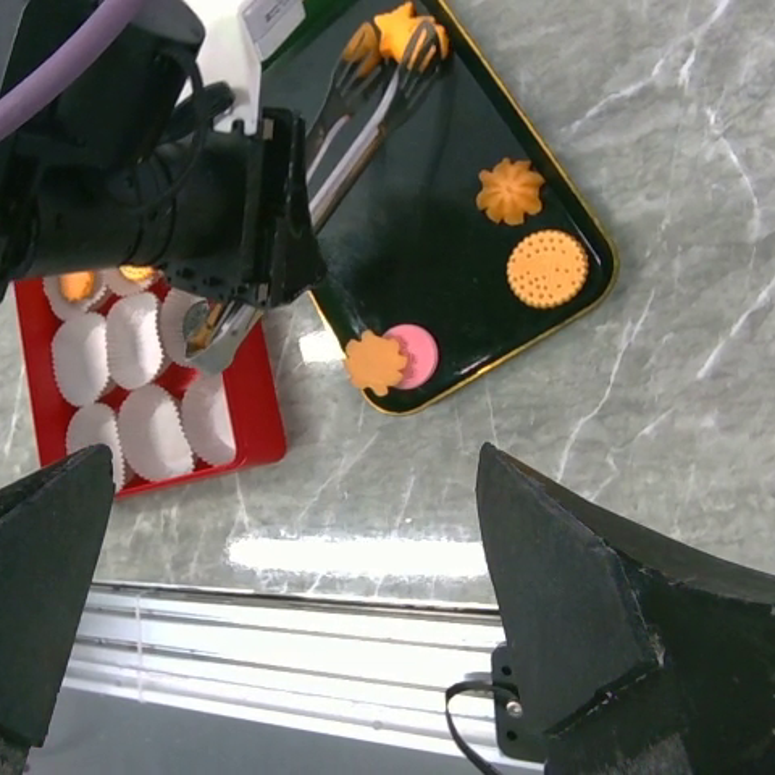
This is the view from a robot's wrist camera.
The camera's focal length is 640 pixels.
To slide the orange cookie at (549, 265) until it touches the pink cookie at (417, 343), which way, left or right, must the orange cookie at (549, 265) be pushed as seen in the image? Left
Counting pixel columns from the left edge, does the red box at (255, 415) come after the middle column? No
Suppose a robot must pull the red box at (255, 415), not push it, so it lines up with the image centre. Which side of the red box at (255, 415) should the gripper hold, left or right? Right
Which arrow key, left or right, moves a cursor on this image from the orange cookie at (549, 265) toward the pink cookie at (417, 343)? Left
